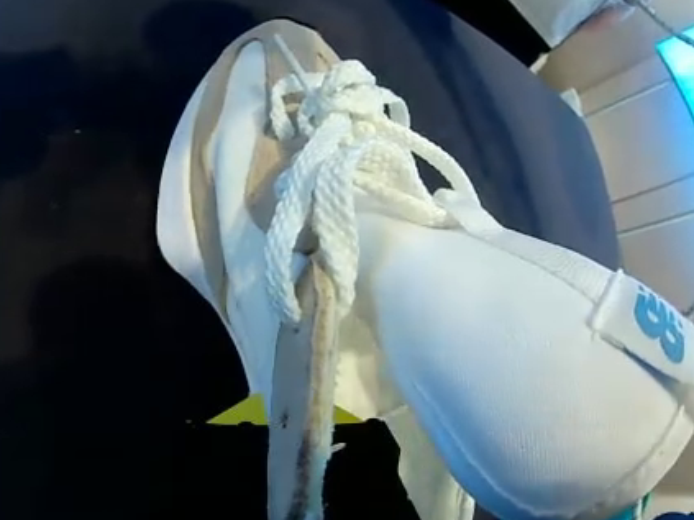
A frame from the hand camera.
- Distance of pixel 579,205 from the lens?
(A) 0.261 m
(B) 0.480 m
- (B) 0.480 m
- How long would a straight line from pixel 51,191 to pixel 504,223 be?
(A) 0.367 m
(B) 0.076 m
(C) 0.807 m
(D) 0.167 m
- (A) 0.367 m
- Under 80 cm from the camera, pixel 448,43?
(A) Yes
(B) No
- (A) Yes
